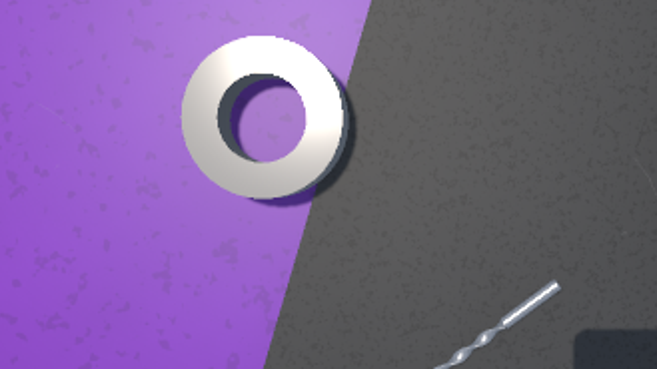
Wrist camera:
How far away from the viewer does the spot at (276, 290) sit (mm)? Answer: 346
Can you tell how far the spot at (314, 334) is from the camera (mm)? Answer: 341
How far is the spot at (50, 86) from where the picture was taken (mm)? Answer: 356
Depth of the spot at (212, 88) from the viewer (mm)? Answer: 326
Give me the range from the camera to the spot at (206, 106). (Unit: mm) Answer: 326
What depth does the camera see the spot at (448, 222) at (mm)? Answer: 334
Distance of the spot at (604, 270) from the lens (mm)? Answer: 326
Using depth, how far is the spot at (50, 86) from the spot at (276, 290) (mm)? Answer: 115
